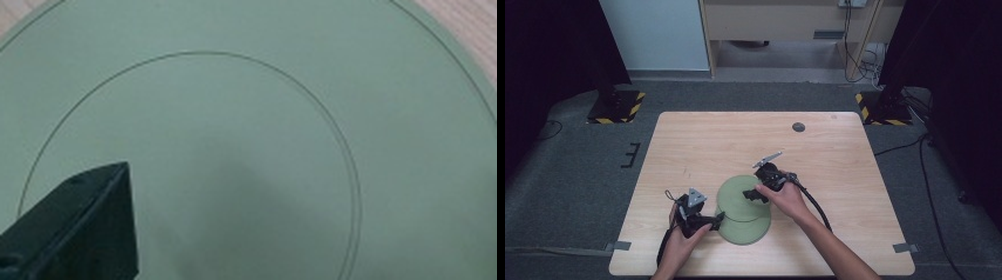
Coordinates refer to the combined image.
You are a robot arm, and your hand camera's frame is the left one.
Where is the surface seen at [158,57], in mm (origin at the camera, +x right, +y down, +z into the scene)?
(-22, -20, 123)

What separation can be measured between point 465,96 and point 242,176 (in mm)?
54

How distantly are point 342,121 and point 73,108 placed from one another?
0.064 meters

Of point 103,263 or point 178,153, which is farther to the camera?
point 178,153

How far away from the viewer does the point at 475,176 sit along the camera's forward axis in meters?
0.094

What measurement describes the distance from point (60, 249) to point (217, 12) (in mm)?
76

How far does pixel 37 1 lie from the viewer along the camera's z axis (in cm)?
17.5

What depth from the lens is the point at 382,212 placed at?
0.315 feet

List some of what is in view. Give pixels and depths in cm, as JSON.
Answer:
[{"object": "top plate", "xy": [237, 90], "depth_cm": 11.3}]

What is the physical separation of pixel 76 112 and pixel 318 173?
61 mm

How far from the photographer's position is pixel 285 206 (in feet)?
0.324

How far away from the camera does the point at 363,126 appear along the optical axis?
0.117m

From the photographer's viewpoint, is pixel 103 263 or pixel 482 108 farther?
pixel 482 108

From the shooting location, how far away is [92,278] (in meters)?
0.076

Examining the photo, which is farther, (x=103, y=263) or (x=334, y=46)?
(x=334, y=46)

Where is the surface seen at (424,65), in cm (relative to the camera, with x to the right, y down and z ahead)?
(4.2, -1.8, 11.4)

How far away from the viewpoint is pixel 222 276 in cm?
9.7

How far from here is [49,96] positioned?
126 mm
